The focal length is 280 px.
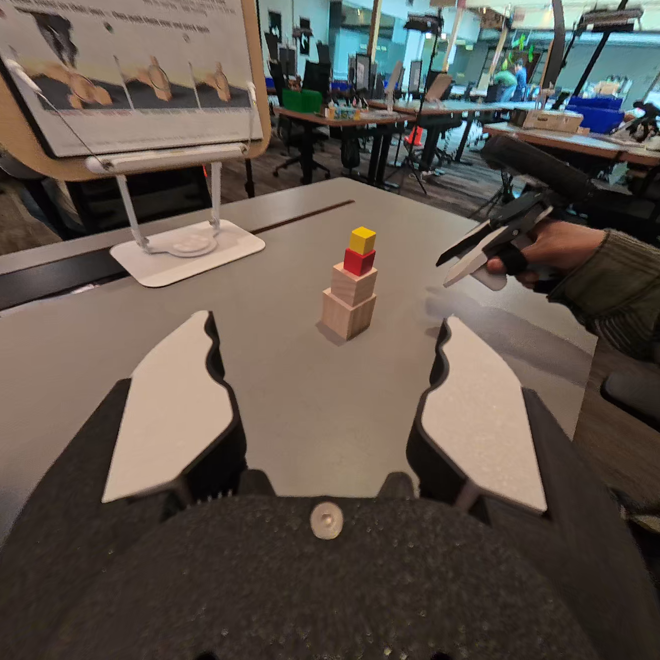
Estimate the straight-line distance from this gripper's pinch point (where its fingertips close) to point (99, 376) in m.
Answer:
0.29

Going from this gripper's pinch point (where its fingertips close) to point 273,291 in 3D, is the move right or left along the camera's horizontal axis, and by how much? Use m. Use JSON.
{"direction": "left", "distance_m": 0.087}

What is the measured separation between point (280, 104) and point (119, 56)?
2.95 m

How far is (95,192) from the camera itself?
3.065 ft

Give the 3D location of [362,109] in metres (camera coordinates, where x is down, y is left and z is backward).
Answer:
(-2.253, -0.335, -2.825)

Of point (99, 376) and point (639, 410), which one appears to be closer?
point (99, 376)

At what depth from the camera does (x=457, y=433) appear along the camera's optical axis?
0.07 m

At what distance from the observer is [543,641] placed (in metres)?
0.04

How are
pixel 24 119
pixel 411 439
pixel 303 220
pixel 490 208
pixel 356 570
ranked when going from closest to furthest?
pixel 356 570 < pixel 411 439 < pixel 24 119 < pixel 303 220 < pixel 490 208

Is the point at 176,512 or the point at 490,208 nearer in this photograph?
the point at 176,512

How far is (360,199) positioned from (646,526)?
0.78 m

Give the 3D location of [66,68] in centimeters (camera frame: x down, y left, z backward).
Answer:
(-26.9, 27.1, -28.5)

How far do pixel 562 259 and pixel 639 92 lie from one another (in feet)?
23.04

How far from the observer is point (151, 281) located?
1.369 feet

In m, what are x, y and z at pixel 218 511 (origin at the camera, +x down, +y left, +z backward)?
(0.033, 0.020, -0.050)

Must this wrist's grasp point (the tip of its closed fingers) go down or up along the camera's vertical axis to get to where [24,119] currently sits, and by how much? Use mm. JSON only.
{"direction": "up", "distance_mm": 201}

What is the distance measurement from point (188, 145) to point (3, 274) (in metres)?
0.34

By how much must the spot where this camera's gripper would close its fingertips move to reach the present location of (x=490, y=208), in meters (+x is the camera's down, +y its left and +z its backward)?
(-1.292, -1.720, -2.831)

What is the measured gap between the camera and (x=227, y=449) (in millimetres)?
68

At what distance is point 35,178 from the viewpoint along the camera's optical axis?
2.816 ft

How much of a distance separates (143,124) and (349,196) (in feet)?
1.79

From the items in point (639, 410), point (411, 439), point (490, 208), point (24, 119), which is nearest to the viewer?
point (411, 439)

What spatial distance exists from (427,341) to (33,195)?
4.411 ft

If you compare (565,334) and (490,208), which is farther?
(490,208)

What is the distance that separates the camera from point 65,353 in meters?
0.32

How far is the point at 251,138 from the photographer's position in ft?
1.47

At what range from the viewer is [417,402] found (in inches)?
12.02
